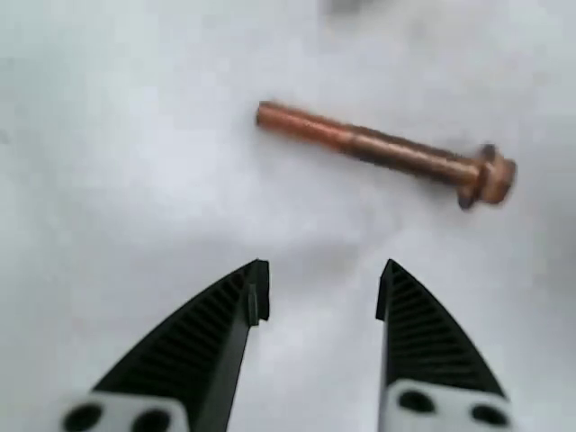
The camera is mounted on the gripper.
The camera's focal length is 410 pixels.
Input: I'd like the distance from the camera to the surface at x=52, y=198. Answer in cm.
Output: It's about 14.5 cm away.
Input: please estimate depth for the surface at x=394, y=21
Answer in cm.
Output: I'd estimate 11.8 cm.
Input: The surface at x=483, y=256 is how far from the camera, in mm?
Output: Around 132 mm.
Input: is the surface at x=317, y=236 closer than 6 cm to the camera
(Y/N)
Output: N
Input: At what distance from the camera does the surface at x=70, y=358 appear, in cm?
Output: 16.2 cm from the camera.
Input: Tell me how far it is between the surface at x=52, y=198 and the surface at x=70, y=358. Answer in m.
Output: approx 0.065 m
